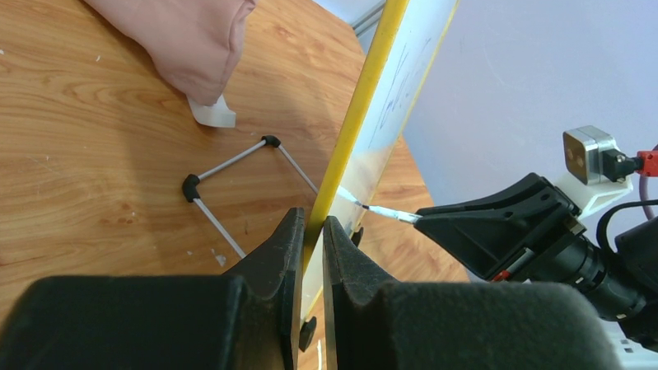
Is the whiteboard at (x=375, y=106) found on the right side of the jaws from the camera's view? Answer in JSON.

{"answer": true}

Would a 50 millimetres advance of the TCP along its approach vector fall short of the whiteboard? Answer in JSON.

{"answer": false}

